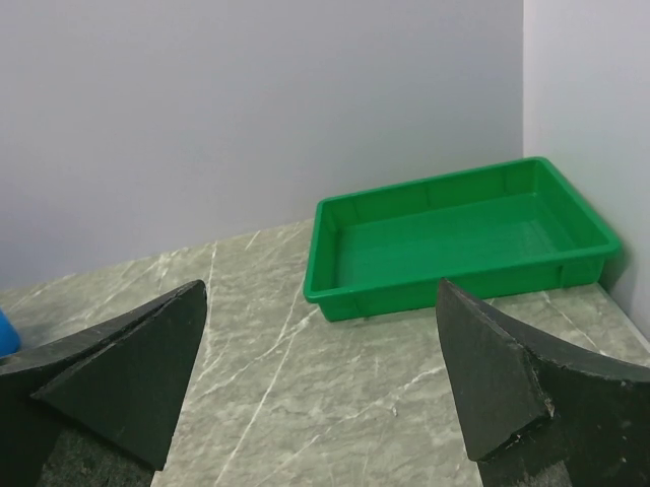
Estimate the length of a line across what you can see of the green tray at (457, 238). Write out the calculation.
True span ≈ 37.0 cm
Edge pixels: (308, 257), (598, 215)
Span in the image = √((598 - 308)² + (257 - 215)²) = 293 px
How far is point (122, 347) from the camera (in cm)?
9.2
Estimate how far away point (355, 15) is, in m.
0.584
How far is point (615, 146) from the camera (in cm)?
43.7
